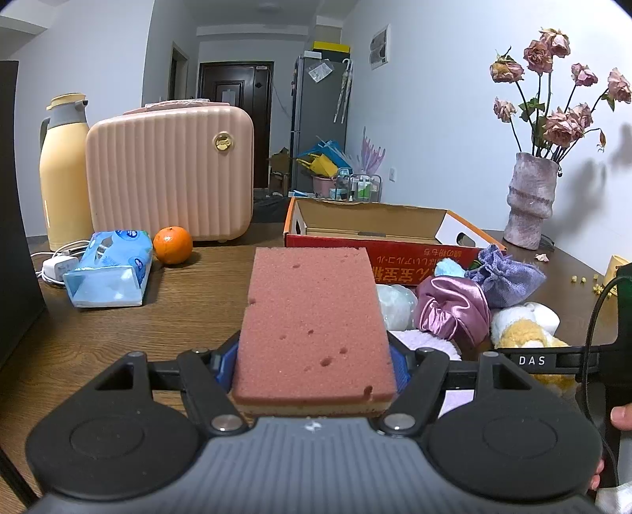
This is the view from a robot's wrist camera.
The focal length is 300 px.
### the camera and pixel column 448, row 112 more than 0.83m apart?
yes

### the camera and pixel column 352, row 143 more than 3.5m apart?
no

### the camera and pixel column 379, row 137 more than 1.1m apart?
yes

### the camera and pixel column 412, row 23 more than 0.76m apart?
yes

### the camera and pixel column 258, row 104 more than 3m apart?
yes

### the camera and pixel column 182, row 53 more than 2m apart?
yes

